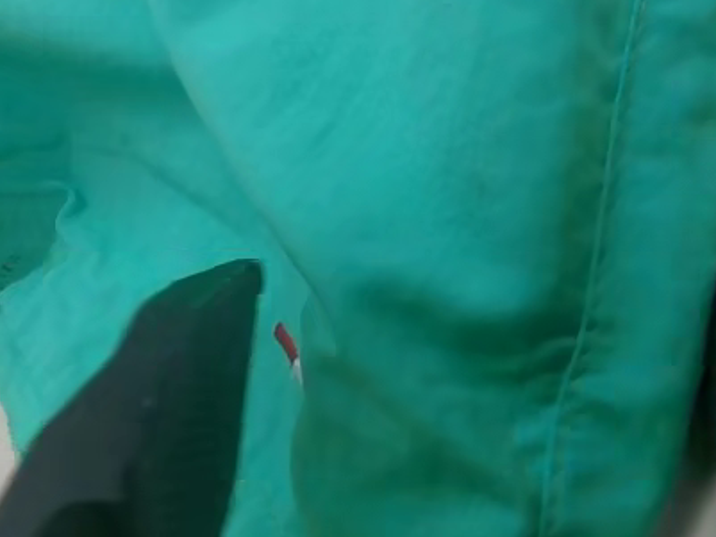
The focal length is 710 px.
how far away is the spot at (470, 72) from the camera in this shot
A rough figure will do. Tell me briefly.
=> Seen from the camera, the spot at (470, 72) lies at a depth of 8 centimetres.
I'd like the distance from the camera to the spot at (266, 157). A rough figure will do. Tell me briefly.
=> The spot at (266, 157) appears at a camera distance of 10 centimetres.
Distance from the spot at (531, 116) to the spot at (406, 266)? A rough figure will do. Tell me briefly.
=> distance from the spot at (406, 266) to the spot at (531, 116) is roughly 2 centimetres
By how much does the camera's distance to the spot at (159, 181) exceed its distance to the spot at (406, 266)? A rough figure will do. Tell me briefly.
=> The depth of the spot at (159, 181) exceeds that of the spot at (406, 266) by 10 centimetres.
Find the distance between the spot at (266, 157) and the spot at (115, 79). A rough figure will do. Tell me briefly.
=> The spot at (266, 157) and the spot at (115, 79) are 10 centimetres apart.
